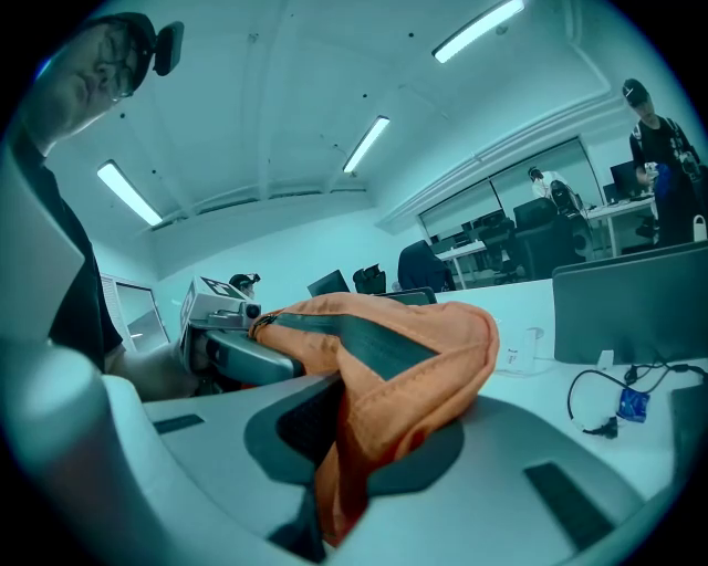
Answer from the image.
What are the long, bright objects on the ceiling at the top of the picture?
Ceiling lights

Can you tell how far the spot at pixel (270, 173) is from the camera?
245 centimeters

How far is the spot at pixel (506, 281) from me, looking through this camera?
210 centimeters

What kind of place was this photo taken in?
It was taken in an office-like room with desks, chairs and monitors.

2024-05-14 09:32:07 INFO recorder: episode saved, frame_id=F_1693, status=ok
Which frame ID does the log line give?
F_1693

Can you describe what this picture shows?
A gripper holds an orange fabric item with a dark zip-like strip over a white desk, while several people stand or work in the room around it.

